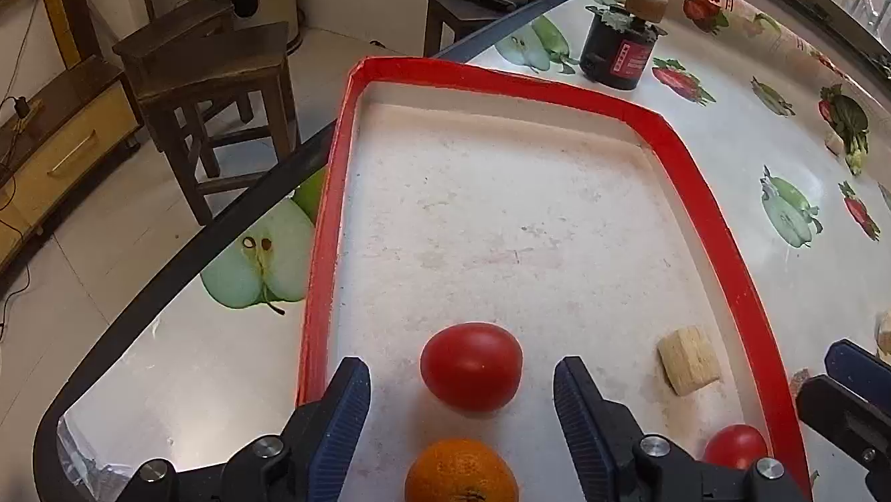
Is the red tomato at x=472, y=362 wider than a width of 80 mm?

No

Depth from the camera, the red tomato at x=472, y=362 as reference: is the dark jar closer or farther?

Farther

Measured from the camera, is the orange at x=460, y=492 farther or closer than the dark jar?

Closer

